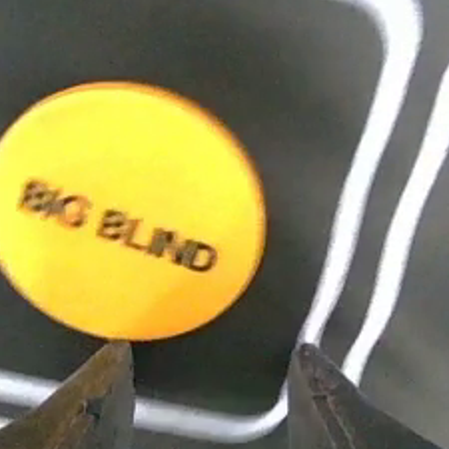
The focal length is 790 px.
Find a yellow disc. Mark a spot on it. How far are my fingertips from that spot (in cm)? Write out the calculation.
Where the fingertips would meet: at (208, 363), depth ≈ 14.9 cm
Yellow disc: at (120, 192), depth ≈ 12.9 cm
Forward = object depth - fingertip depth = 12.9 - 14.9 = -2.0 cm
Right of the fingertips ≈ -1.4 cm
Down from the fingertips ≈ -3.1 cm
Straight-line distance = sqrt(forward^2 + right^2 + down^2) = sqrt((-2.0)^2 + (-1.4)^2 + (-3.1)^2) = 3.9 cm
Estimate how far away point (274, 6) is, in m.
0.120
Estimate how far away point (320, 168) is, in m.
0.133
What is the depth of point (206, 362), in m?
0.153
